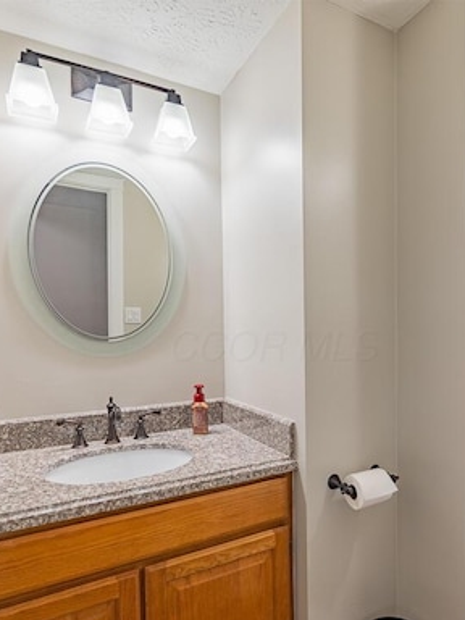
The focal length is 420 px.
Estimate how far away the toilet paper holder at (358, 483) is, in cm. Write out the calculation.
Opposite edges: (330, 489), (396, 475)
Physical size ≈ 22.1 cm
Size in the image = sqrt((396 - 330)^2 + (489 - 475)^2) = 67 px
Depth = focal length * physical size / size in the image = 420 * 22.1 / 67 = 138.5 cm
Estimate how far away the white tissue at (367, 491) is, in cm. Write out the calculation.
Opposite edges: (343, 497), (395, 479)
Physical size ≈ 17.5 cm
Size in the image = sqrt((395 - 343)^2 + (497 - 479)^2) = 55 px
Depth = focal length * physical size / size in the image = 420 * 17.5 / 55 = 133.6 cm
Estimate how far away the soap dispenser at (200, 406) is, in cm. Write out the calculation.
Opposite edges: (199, 383), (201, 434)
Physical size ≈ 20.5 cm
Size in the image = sqrt((201 - 199)^2 + (434 - 383)^2) = 51 px
Depth = focal length * physical size / size in the image = 420 * 20.5 / 51 = 168.8 cm
